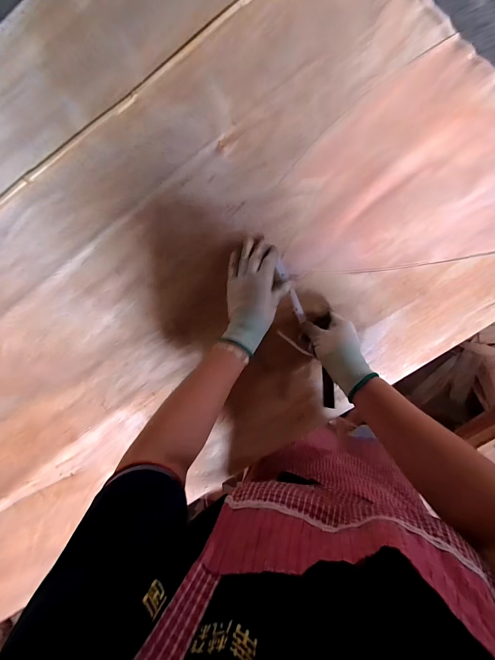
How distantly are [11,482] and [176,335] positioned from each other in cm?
46.7

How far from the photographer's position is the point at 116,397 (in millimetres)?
511

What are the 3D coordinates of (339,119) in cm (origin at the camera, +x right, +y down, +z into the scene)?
(15.6, -36.0, 46.3)

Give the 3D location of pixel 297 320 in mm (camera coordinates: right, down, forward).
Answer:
(86, -17, 466)

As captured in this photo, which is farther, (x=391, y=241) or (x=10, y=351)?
(x=10, y=351)

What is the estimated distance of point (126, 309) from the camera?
0.503 metres

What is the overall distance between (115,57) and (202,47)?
16.0cm

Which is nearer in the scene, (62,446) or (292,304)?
(292,304)

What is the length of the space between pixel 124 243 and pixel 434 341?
57.7 cm

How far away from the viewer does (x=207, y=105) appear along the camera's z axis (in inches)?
18.71

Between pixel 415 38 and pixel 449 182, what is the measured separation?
0.252 metres

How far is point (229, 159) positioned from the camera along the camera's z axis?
0.476 m

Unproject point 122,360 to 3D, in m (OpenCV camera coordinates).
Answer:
(-0.235, 0.057, 0.508)

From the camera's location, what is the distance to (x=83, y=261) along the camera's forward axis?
0.502 metres

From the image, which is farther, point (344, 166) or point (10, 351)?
point (10, 351)

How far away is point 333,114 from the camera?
463 mm

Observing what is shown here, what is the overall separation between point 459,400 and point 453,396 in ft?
0.093

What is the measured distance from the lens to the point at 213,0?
499 millimetres

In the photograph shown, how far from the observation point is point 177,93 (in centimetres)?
47.6

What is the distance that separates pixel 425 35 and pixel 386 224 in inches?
12.69
